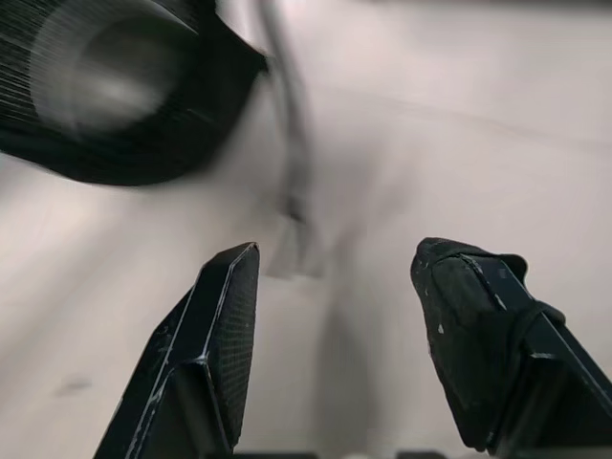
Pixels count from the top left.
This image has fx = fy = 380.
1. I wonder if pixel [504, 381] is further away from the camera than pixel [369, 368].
no
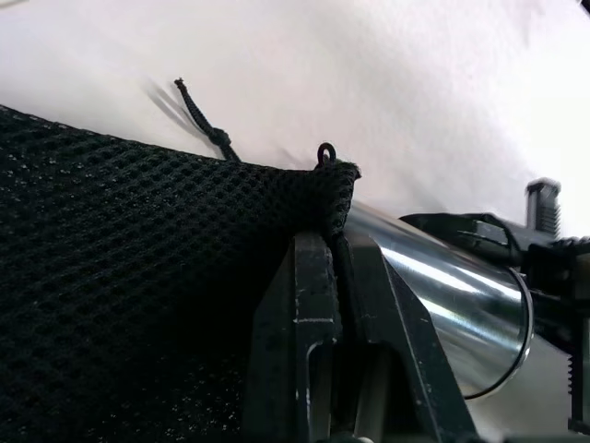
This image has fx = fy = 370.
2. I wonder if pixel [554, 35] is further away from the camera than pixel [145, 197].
yes
